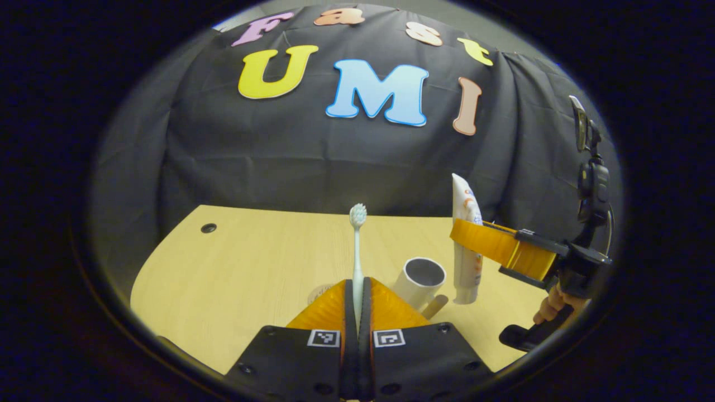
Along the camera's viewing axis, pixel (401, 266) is 18.2 inches out.
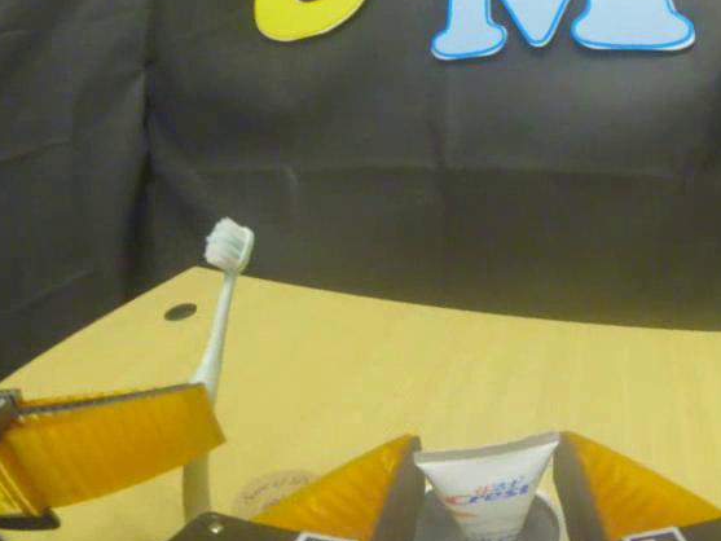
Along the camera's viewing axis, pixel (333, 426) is 13.7 inches out.
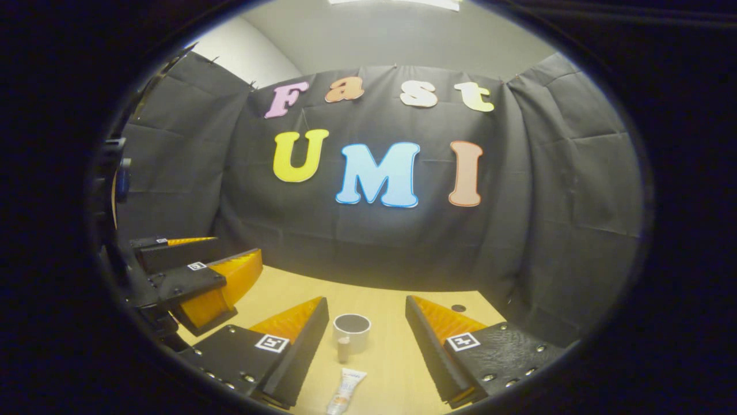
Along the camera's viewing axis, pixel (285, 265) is 34.2 inches out.
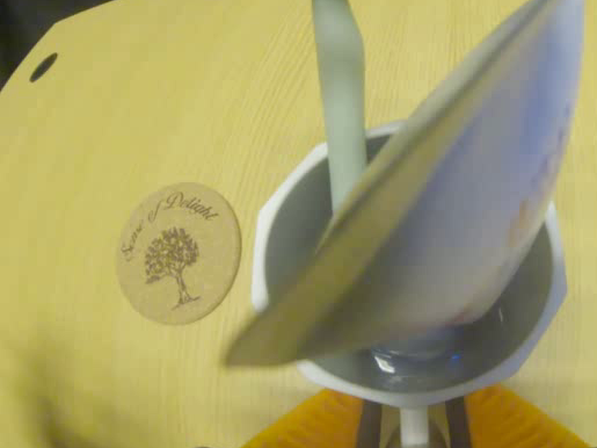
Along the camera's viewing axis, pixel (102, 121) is 11.2 inches out.
